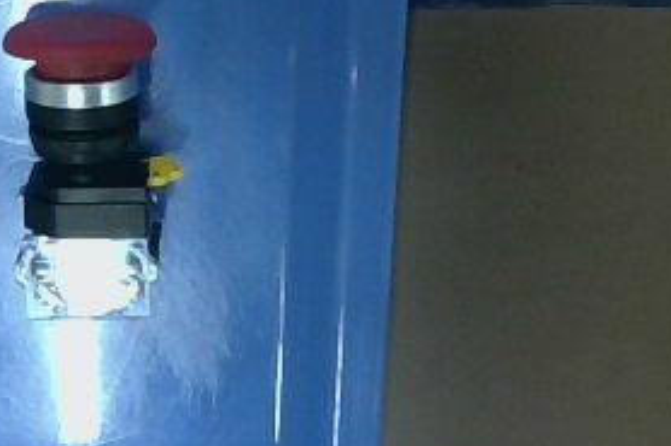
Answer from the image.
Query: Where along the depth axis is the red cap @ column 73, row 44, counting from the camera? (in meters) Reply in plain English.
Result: Roughly 0.269 m.
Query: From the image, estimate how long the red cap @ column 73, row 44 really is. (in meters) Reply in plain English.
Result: 0.037 m end to end.
